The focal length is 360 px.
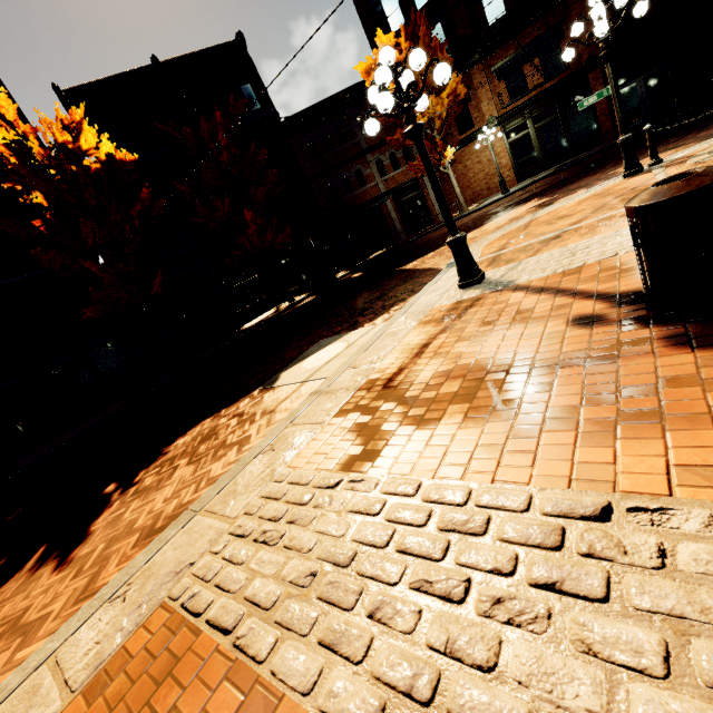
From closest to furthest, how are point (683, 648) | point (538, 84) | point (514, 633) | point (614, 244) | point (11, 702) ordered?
point (683, 648) < point (514, 633) < point (11, 702) < point (614, 244) < point (538, 84)

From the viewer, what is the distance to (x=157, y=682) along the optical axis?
193 cm

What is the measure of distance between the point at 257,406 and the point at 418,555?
4.61m

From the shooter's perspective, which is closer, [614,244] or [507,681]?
[507,681]

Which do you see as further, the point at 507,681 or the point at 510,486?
the point at 510,486

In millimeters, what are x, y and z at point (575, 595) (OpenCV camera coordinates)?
(844, 922, 1375)

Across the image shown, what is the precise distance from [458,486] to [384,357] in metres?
2.81

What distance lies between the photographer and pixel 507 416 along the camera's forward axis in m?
2.57

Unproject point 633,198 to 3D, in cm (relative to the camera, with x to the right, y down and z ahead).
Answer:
(205, -117, 264)

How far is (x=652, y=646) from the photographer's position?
3.78 ft

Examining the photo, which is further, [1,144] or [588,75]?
[588,75]

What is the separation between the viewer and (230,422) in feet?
19.3

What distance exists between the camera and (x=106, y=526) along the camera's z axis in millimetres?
4402

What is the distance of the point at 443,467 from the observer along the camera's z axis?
7.86 ft

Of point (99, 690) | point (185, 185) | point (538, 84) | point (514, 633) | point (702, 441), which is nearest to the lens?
point (514, 633)

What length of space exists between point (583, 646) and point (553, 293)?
12.4 ft

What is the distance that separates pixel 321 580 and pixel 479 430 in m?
1.42

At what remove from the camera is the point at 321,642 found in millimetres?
1671

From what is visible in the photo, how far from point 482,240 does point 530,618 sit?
10383mm

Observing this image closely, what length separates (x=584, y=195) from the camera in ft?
30.3

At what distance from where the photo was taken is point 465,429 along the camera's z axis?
104 inches

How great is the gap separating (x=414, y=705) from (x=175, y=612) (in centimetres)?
180

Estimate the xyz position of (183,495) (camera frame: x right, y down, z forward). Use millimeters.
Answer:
(-2033, 1628, 4184)
